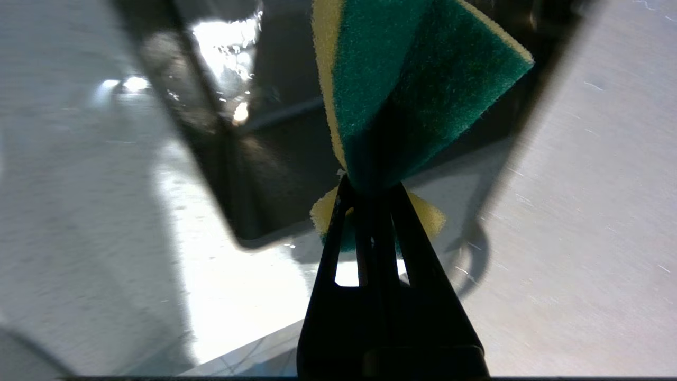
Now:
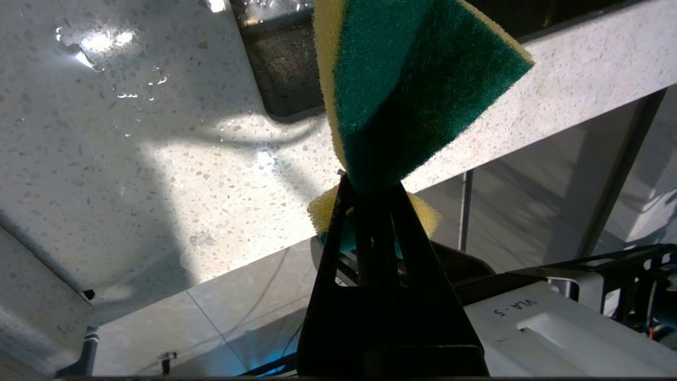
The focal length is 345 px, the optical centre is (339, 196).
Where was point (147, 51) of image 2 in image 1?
[135, 215]
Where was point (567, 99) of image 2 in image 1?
[512, 191]
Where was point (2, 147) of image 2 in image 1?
[27, 291]
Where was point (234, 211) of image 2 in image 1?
[211, 314]
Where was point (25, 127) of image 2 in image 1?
[44, 276]
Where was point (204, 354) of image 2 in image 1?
out of view
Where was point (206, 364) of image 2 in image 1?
out of view
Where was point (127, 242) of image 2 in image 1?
[123, 345]
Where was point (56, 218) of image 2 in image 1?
[66, 334]
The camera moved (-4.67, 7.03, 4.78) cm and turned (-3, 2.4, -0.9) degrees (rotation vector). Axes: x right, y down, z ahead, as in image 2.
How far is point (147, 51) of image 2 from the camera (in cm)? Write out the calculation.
Match in image 1: (135, 215)
Lens distortion: small
Without the rotation = (135, 215) rotated by (3, -2.4, 0.9) degrees = (115, 194)
Disparity in y = 194 − 51 = 143 px
Pixels from centre = 194 − 196 = -2 px
Depth = (focal length × move down − pixels from centre × move ahead) / disparity = (345 × 7.03 − (-2) × 4.78) / 143 = (2425.35 − (-9.56)) / 143 = 2434.91 / 143 = 17.0 cm
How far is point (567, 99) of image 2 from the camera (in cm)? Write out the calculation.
Match in image 1: (512, 191)
Lens distortion: small
Without the rotation = (512, 191) rotated by (3, -2.4, 0.9) degrees = (495, 176)
Disparity in y = 176 − 99 = 77 px
Pixels from centre = 176 − 196 = -20 px
Depth = (focal length × move down − pixels from centre × move ahead) / disparity = (345 × 7.03 − (-20) × 4.78) / 77 = (2425.35 − (-95.6)) / 77 = 2520.95 / 77 = 32.7 cm
